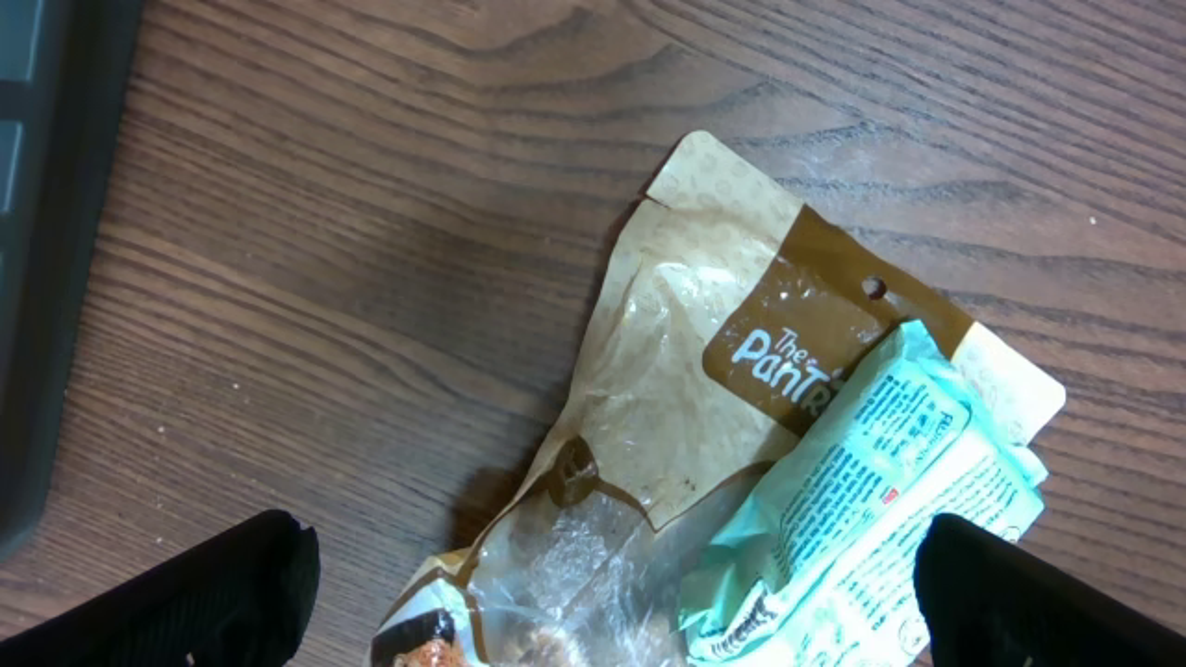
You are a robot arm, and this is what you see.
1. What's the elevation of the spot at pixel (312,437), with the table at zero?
It's 0 mm up.
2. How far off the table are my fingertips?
The drop is 117 mm.
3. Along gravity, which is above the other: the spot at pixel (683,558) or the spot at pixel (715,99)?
The spot at pixel (683,558) is higher.
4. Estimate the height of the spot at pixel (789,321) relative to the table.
Its height is 17 mm.
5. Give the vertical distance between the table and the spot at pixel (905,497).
Its height is 38 mm.
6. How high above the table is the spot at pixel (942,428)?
It's 33 mm up.
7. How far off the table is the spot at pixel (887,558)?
It's 39 mm up.
